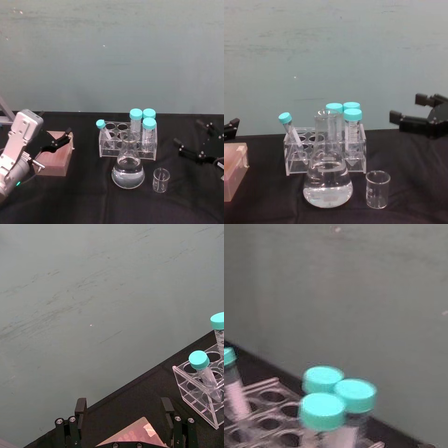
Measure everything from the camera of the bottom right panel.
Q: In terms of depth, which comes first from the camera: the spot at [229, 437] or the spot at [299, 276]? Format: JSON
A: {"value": "spot at [229, 437]"}
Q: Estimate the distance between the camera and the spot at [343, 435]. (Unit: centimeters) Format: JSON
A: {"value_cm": 29.9}
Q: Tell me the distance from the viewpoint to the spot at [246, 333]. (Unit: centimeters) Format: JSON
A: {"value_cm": 128.9}
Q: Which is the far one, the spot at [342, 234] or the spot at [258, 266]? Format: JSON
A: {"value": "spot at [258, 266]"}
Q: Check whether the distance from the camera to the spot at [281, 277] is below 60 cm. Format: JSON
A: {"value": false}
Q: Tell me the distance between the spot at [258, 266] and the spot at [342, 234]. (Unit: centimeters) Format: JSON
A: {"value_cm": 35.8}
